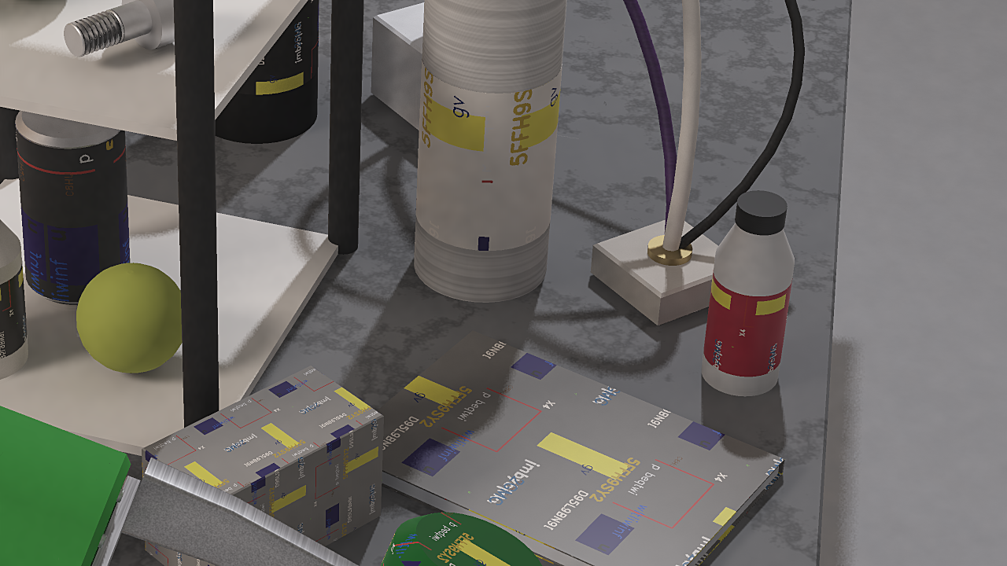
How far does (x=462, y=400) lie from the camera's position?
1.460m

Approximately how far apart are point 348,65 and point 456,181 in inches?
3.95

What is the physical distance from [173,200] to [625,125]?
1.115ft

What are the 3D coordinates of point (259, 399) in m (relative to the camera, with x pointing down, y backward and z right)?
(0.065, -1.349, -0.136)

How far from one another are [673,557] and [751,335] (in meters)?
0.182

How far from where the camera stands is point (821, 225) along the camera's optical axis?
1.670 meters

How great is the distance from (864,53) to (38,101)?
266.2 cm

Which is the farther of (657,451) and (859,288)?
(859,288)

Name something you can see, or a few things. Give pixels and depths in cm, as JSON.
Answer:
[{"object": "box", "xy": [286, 457], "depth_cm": 130.7}, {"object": "bolt", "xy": [123, 27], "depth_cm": 133.1}]

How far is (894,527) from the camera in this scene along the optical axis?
9.331ft

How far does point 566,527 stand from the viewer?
4.482ft

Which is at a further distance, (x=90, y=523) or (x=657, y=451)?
(x=657, y=451)

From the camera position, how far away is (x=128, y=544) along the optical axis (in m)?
1.352

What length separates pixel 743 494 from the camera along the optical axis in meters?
1.399

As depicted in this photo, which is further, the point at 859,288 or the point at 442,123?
the point at 859,288

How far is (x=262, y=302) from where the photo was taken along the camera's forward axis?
1.544 meters

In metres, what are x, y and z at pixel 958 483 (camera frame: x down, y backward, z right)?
(0.241, -2.922, 0.548)

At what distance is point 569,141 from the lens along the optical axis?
174.6cm
